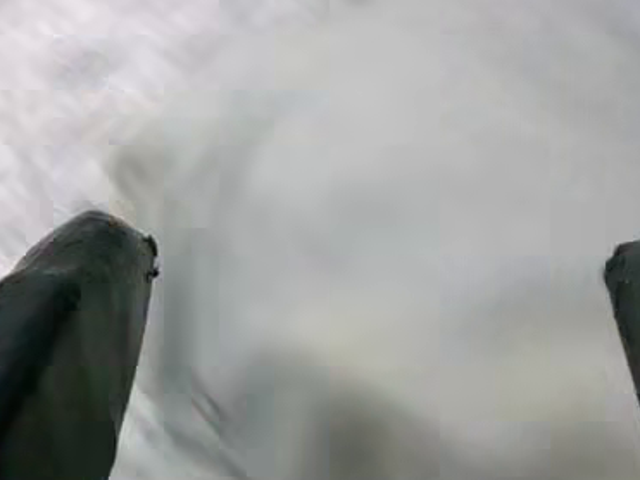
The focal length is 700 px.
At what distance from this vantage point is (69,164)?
0.413 m

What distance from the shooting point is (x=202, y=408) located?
279 millimetres

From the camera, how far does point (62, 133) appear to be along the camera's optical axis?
440 mm

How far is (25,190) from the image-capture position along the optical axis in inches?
15.42

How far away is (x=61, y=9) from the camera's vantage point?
0.587m

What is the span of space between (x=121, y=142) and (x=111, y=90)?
7.1 centimetres

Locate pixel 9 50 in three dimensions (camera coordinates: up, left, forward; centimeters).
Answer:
(14.2, 23.3, 52.3)

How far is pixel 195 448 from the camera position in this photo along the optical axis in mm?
272

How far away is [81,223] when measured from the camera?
93mm

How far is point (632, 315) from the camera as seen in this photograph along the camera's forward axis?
0.098 metres

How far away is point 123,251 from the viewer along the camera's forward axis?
9.0 centimetres

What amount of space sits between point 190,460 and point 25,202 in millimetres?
190

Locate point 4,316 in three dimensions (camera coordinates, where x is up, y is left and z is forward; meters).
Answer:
(-0.007, 0.031, 0.069)

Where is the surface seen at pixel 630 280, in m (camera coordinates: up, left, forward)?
(-0.006, -0.044, 0.098)
